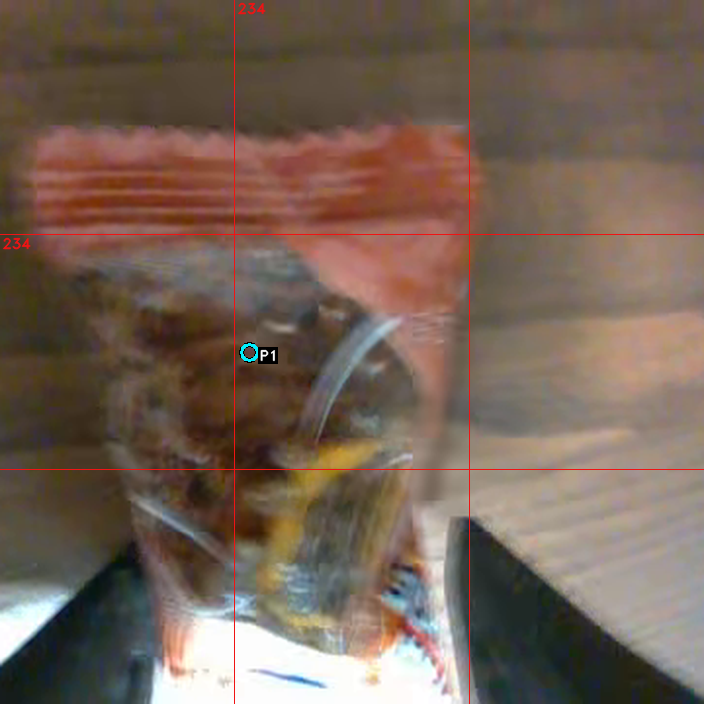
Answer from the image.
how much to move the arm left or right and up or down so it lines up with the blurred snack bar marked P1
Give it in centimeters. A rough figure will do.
You'd go 0 cm to the left and 4 cm up.
